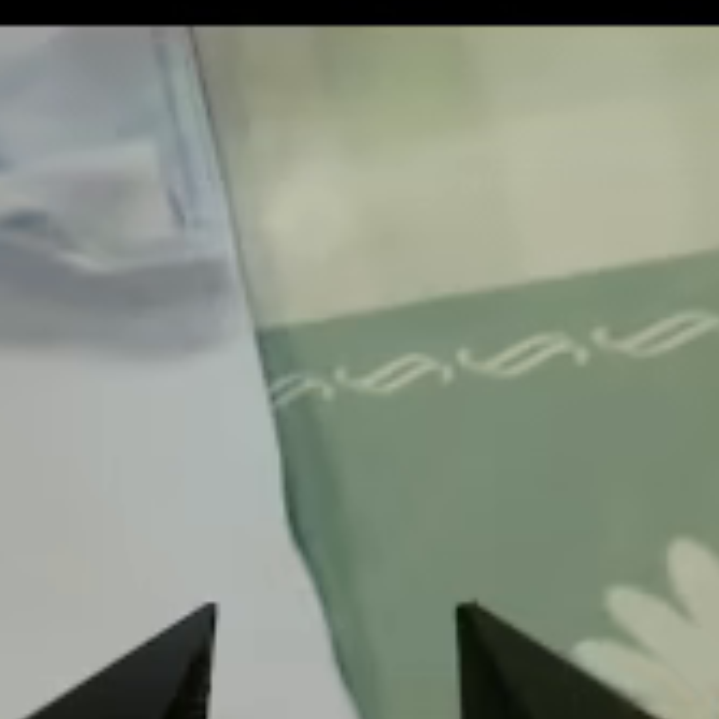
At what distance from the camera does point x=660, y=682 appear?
0.284 m
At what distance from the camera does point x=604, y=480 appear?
0.276 m
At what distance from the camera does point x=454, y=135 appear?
0.266 m
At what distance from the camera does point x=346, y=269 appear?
0.285 m
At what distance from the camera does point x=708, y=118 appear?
0.245 m
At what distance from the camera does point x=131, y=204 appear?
0.301 m
